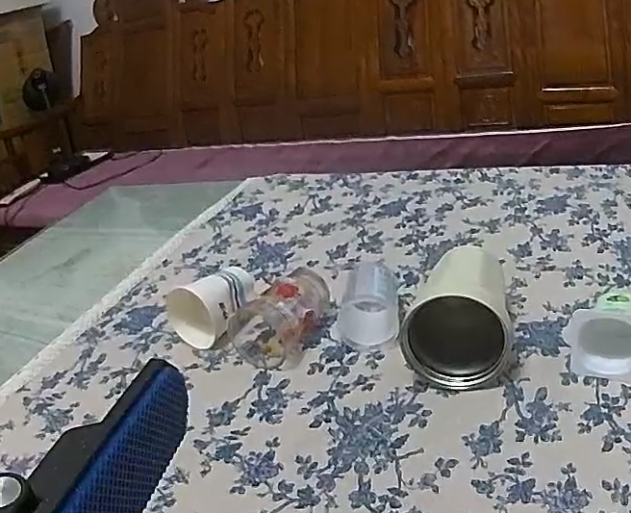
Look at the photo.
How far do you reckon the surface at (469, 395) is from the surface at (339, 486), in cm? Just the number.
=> 13.7
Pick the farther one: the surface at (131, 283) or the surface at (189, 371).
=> surface at (131, 283)
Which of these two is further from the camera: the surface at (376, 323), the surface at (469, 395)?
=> surface at (376, 323)
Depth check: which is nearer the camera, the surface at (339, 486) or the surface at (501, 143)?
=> surface at (339, 486)
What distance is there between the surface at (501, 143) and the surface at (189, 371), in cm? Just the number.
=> 104.1
